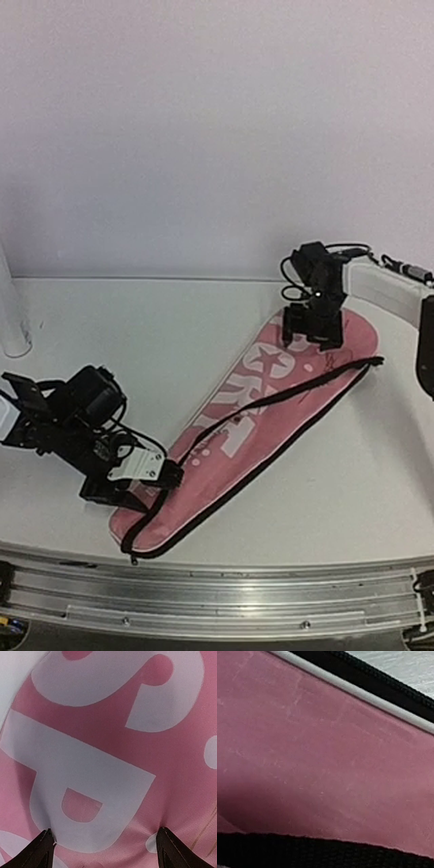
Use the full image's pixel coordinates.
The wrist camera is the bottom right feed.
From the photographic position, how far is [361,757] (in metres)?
0.109

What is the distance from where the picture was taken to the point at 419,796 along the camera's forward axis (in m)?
0.105

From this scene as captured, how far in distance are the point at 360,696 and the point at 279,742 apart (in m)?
0.030

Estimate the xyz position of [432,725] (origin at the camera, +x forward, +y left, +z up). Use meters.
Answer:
(0.110, -0.035, 0.011)

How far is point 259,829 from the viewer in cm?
10.9

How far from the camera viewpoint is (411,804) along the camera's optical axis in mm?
105

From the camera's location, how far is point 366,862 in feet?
0.337

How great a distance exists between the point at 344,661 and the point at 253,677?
32 millimetres

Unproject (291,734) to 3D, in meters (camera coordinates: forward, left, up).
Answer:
(0.112, 0.011, 0.008)

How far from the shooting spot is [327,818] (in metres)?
0.106

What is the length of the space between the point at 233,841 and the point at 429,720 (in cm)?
7.5

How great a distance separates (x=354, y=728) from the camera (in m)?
0.112

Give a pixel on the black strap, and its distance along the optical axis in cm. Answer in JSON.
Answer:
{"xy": [330, 866], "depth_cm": 10.4}

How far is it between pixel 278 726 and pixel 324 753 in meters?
0.018

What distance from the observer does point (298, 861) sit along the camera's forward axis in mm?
106
